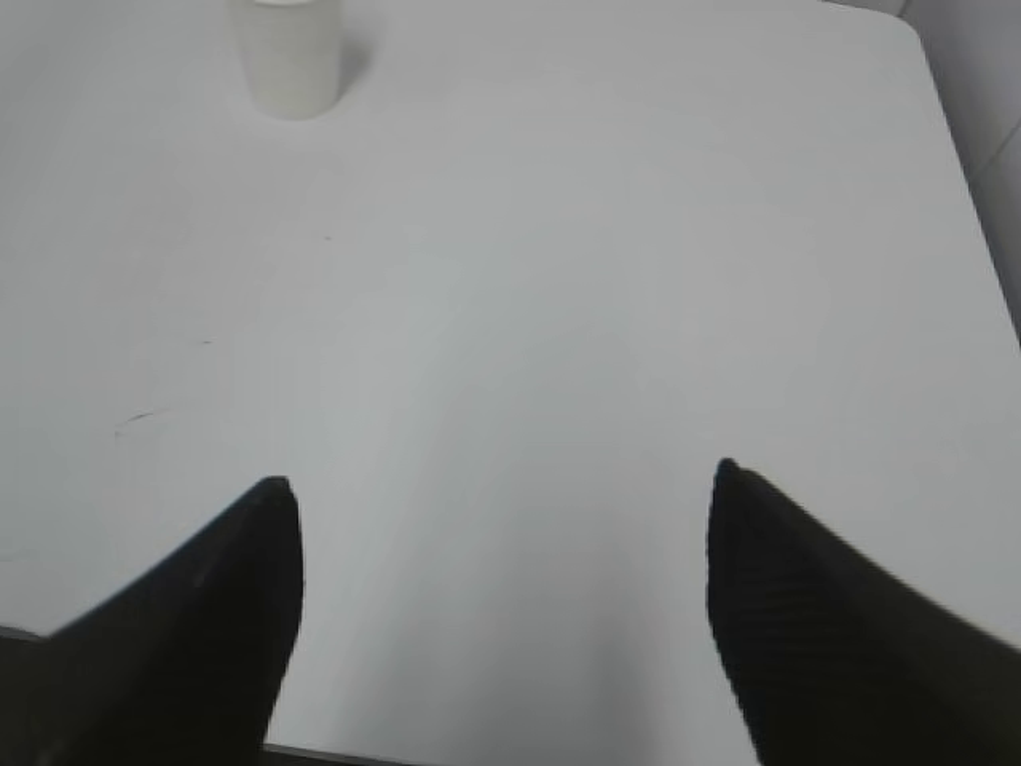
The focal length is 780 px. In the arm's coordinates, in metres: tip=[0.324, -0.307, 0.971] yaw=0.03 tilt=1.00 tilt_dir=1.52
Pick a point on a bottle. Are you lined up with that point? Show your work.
Bottle: pixel (289, 39)
Where the gripper would land if lowered straight down: (432, 718)
Gap right in the picture ≈ -0.092 m
Gap up in the picture ≈ 0.335 m
Picture right, in the arm's axes = (cos(yaw), sin(yaw)) = (cos(0.03), sin(0.03)) = (1.000, 0.030)
Picture up, in the arm's axes = (-sin(yaw), cos(yaw)) = (-0.030, 1.000)
Move = gap right * picture right + gap up * picture up = -0.092 * (1.000, 0.030) + 0.335 * (-0.030, 1.000) = (-0.102, 0.332) m
New position = tip + move = (0.324, -0.307) + (-0.102, 0.332) = (0.222, 0.025) m
Length of the move = sqrt((-0.102)^2 + 0.332^2) = 0.347 m
Lined up (within 0.02 m)? 0.347 >= 0.02, so no
